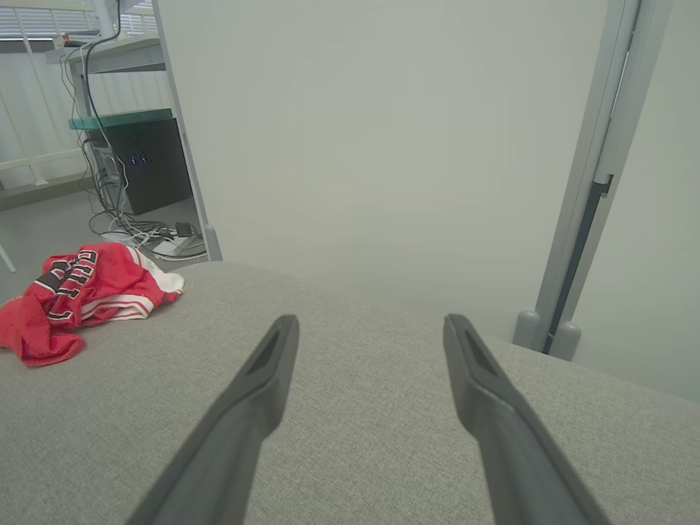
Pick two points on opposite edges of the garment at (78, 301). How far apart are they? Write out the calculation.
True size: about 10.0 cm
Opposite edges: (54, 255), (92, 326)
Apparent size = sqrt((92 - 54)^2 + (326 - 255)^2) = 81 px
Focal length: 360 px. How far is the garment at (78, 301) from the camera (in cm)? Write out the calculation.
Distance = focal length * true size / apparent size = 360 * 10.0 / 81 = 44.4 cm
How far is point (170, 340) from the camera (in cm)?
40.9
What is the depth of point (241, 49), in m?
0.78
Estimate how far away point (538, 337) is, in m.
0.70
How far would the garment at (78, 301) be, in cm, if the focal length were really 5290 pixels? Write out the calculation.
Distance = focal length * true size / apparent size = 5290 * 10.0 / 81 = 653.1 cm
